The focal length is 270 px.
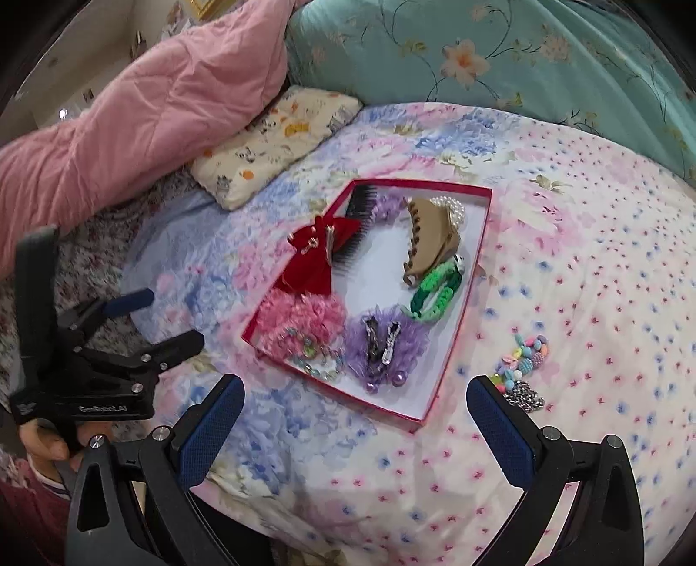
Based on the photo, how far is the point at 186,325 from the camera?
355mm

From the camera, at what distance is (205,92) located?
0.409m

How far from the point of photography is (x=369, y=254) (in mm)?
327

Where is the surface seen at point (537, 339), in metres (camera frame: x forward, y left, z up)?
(0.206, -0.173, -0.039)

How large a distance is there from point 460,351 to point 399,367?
0.060 metres

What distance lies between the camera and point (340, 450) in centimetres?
21.1

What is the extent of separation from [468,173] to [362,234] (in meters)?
0.204

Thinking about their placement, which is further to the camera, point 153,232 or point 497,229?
point 153,232

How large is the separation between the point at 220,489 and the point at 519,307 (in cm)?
36.8

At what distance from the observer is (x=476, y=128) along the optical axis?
39.4 centimetres

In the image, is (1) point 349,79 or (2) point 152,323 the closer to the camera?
(2) point 152,323

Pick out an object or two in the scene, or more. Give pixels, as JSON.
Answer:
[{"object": "beaded bracelet", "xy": [524, 355]}]

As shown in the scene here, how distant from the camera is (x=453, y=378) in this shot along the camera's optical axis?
21.7 cm

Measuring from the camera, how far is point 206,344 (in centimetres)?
33.6

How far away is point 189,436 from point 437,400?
0.644ft

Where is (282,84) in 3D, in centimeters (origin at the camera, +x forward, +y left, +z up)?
(55.9, 20.3, 60.7)

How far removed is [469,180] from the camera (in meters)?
0.346

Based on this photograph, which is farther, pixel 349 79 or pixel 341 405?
pixel 349 79
